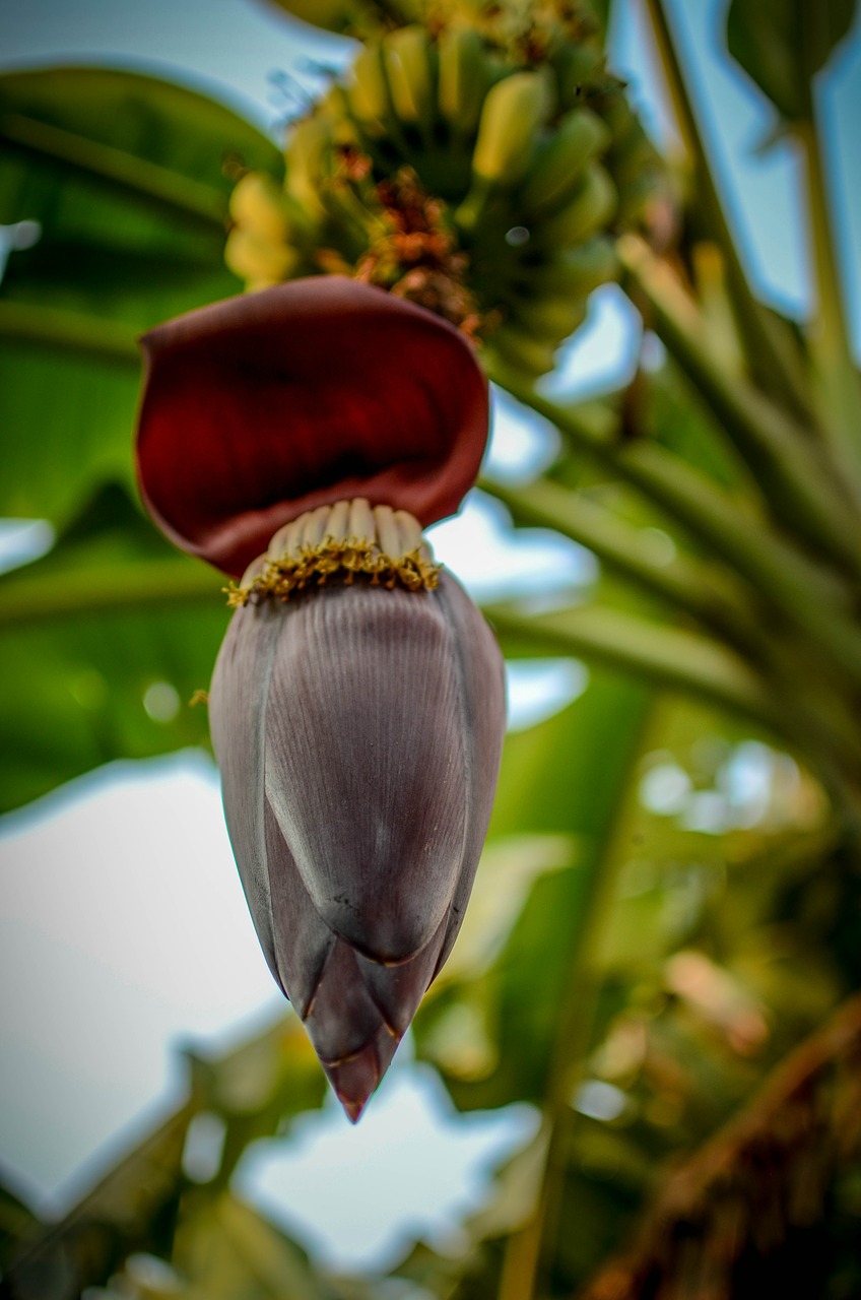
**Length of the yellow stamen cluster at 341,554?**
It's 68 millimetres long.

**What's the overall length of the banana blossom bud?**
That's around 276 millimetres.

